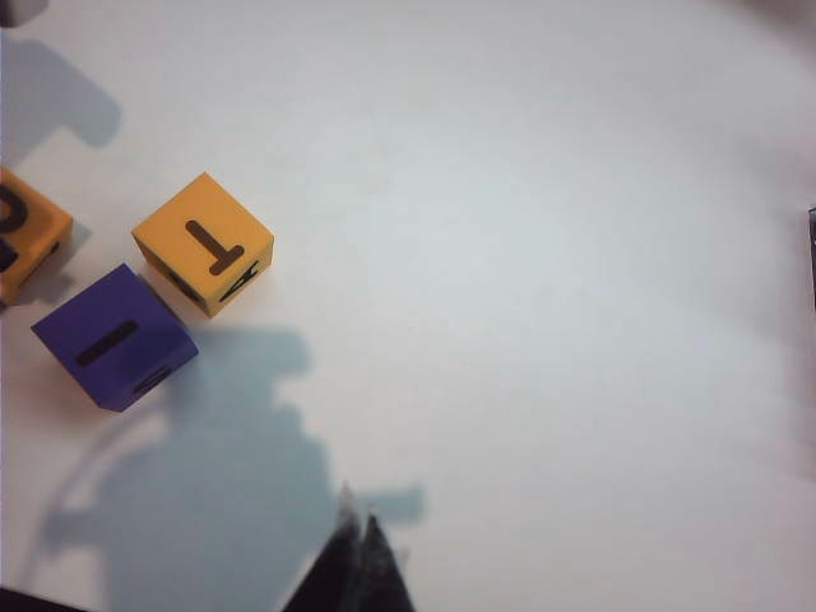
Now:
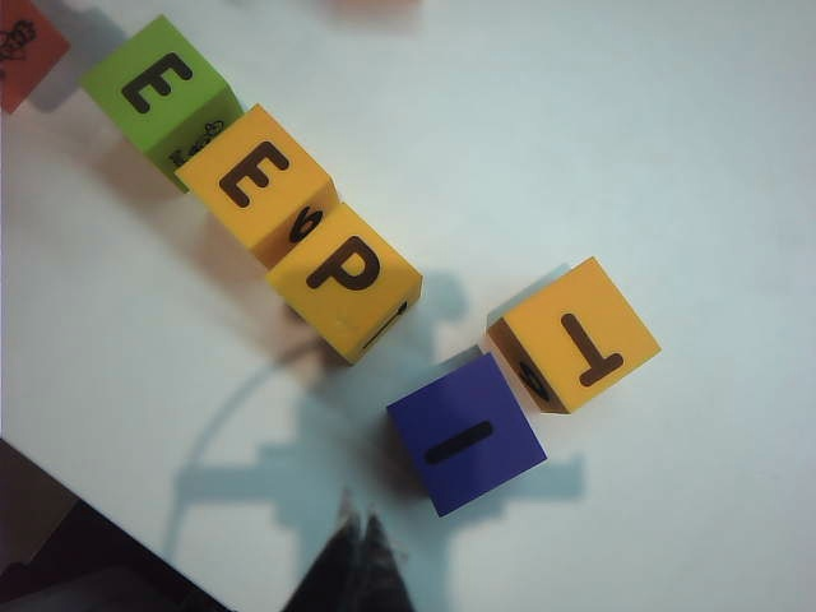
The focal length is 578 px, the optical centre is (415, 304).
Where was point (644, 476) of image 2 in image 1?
[307, 350]
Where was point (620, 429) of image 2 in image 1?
[281, 318]
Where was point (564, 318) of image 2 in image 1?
[187, 224]
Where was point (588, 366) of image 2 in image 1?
[215, 259]
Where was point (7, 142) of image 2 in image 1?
out of view
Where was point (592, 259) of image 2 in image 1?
[204, 174]
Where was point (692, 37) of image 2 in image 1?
out of view
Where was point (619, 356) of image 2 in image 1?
[239, 247]
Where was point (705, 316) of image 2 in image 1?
[335, 217]
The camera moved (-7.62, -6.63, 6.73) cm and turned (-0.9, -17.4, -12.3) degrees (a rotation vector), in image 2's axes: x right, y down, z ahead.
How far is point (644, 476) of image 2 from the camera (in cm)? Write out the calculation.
Same point in image 1: (307, 350)
Lens distortion: small
Corrected for the turn = (307, 350) rotated by (0.9, 17.4, 12.3) degrees = (476, 335)
Parallax in x = 476 - 644 = -168 px
Pixels from centre = 476 - 415 = 61 px
Depth = (focal length × move right - pixels from centre × move ahead) / parallax = (578 × (-7.62) - 61 × 6.73) / (-168) = (-4404.36 - 410.53) / (-168) = -4814.89 / (-168) = 28.7 cm
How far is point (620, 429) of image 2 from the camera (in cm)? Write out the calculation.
Same point in image 1: (281, 318)
Lens distortion: small
Corrected for the turn = (281, 318) rotated by (0.9, 17.4, 12.3) degrees = (459, 299)
Parallax in x = 459 - 620 = -161 px
Pixels from centre = 459 - 415 = 44 px
Depth = (focal length × move right - pixels from centre × move ahead) / parallax = (578 × (-7.62) - 44 × 6.73) / (-161) = (-4404.36 - 296.12) / (-161) = -4700.48 / (-161) = 29.2 cm
